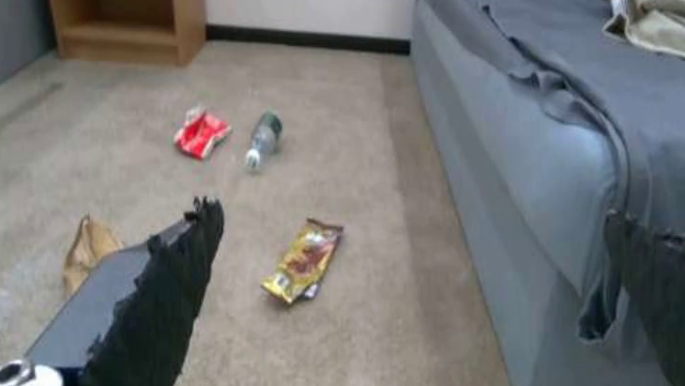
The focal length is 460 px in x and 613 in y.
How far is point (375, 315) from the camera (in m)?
0.72
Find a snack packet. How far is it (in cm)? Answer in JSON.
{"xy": [298, 273], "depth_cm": 76.6}
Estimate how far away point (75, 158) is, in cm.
102.3
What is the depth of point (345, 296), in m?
0.75
